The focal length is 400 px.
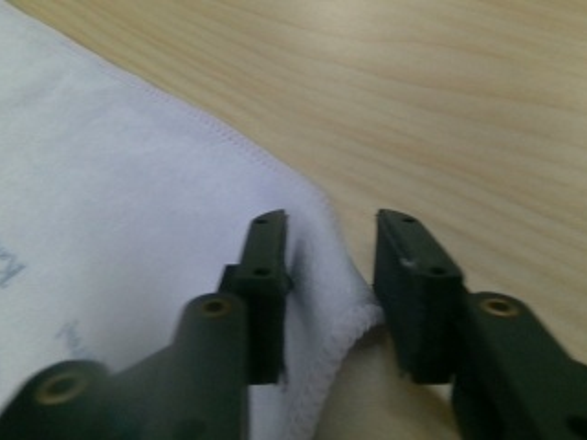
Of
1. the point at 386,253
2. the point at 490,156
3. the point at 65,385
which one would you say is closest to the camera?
the point at 65,385

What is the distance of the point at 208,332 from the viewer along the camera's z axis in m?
0.063

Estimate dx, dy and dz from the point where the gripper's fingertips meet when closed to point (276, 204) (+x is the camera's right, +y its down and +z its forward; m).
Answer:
(-0.015, -0.011, 0.003)

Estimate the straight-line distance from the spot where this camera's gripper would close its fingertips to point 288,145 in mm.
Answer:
48

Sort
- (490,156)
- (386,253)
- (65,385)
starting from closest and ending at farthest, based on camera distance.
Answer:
1. (65,385)
2. (386,253)
3. (490,156)

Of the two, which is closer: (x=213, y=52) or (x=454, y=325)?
(x=454, y=325)

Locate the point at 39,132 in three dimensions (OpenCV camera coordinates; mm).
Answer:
(-104, -36, 164)

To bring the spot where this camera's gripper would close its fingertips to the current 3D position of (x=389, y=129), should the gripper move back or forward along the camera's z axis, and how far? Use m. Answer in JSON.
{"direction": "forward", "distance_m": 0.029}

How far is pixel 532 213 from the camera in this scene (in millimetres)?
119

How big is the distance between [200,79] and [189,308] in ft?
0.416

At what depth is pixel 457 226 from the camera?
0.121 meters

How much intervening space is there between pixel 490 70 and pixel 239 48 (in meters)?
0.102

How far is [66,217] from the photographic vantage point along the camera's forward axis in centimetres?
13.1

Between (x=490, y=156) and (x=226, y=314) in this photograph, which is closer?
(x=226, y=314)

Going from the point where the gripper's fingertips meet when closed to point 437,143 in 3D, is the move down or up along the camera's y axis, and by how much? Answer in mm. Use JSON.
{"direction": "up", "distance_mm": 32}

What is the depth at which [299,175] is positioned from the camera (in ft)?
0.438

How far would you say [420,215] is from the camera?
0.409 ft

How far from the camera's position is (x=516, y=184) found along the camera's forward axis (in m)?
0.124

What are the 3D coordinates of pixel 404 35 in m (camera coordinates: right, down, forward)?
(0.046, -0.076, 0.163)

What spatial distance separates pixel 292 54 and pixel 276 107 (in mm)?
30

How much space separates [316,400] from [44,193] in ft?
0.392

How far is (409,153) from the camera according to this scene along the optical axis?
136 millimetres

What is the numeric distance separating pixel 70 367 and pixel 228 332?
0.078 ft

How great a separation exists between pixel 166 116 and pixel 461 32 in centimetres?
12.2

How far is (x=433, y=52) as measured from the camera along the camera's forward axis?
6.13 inches

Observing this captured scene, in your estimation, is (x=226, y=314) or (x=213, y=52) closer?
(x=226, y=314)

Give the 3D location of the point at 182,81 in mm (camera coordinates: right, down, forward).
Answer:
(-47, -59, 170)
